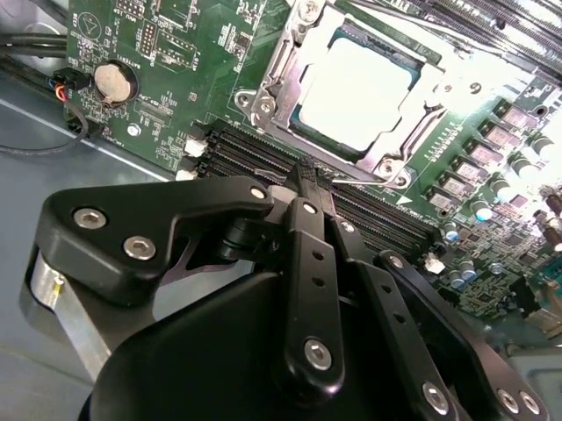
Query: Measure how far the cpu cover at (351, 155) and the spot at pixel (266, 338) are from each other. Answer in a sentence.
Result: The vector from the cpu cover at (351, 155) to the spot at pixel (266, 338) has a length of 128 millimetres.
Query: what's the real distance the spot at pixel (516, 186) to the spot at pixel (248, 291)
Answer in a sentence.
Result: The vector from the spot at pixel (516, 186) to the spot at pixel (248, 291) has a length of 164 millimetres.
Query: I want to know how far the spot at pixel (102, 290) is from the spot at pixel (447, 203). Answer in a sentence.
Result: The spot at pixel (102, 290) and the spot at pixel (447, 203) sit about 176 millimetres from each other.
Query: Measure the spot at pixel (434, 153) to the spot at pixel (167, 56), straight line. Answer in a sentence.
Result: The real-world distance between the spot at pixel (434, 153) and the spot at pixel (167, 56) is approximately 143 millimetres.
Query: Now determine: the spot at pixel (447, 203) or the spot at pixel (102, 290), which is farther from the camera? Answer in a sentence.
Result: Given the spot at pixel (447, 203) and the spot at pixel (102, 290), the farther one from the lens is the spot at pixel (447, 203).
